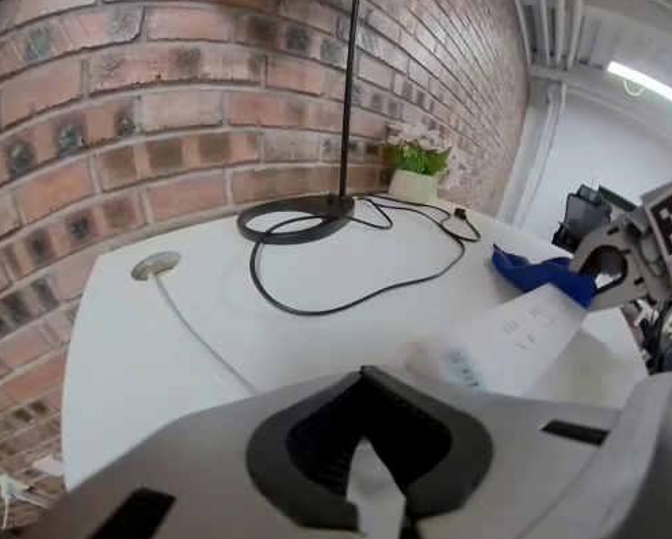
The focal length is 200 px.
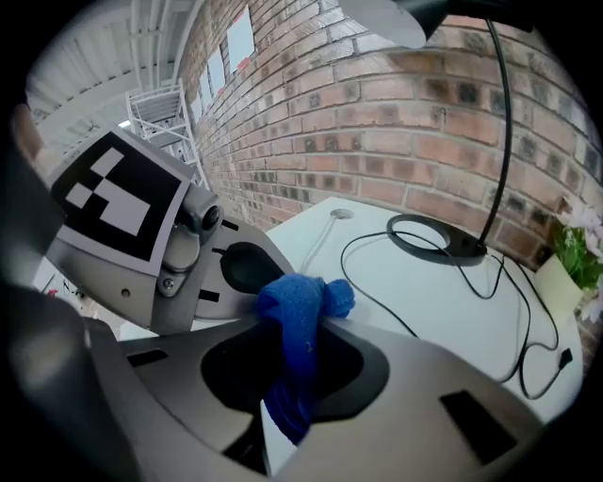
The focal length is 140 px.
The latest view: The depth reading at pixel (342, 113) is 27.8 centimeters.
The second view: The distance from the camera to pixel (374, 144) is 27.5 centimeters.
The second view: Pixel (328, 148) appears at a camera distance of 36.1 centimeters.
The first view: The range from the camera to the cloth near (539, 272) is 16.5 centimeters.
